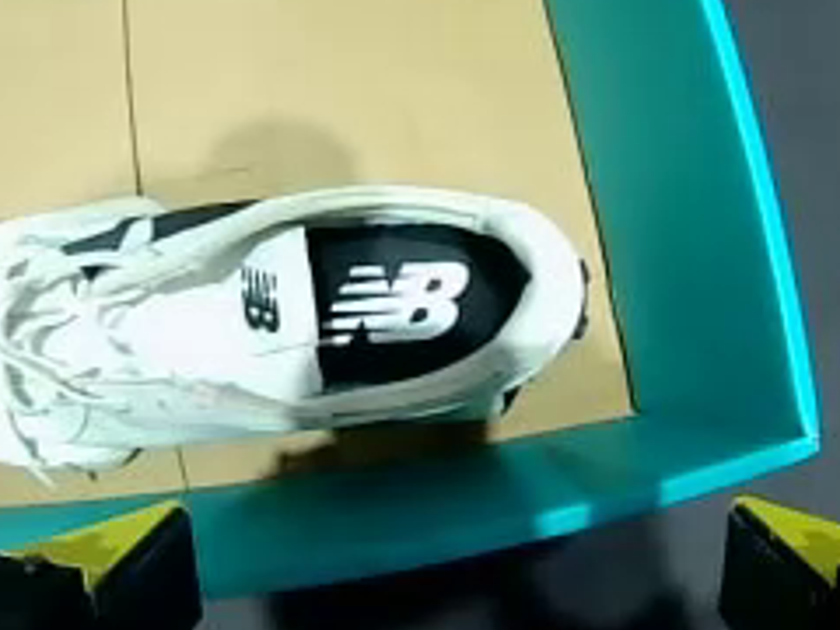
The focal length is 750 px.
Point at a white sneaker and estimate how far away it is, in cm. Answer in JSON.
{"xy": [82, 337], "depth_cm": 22.9}
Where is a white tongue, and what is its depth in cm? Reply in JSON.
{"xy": [246, 327], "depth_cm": 22.1}
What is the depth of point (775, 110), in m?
0.39
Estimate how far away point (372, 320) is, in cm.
27.8
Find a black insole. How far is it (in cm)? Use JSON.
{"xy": [411, 299], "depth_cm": 28.0}
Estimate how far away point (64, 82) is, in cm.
31.7
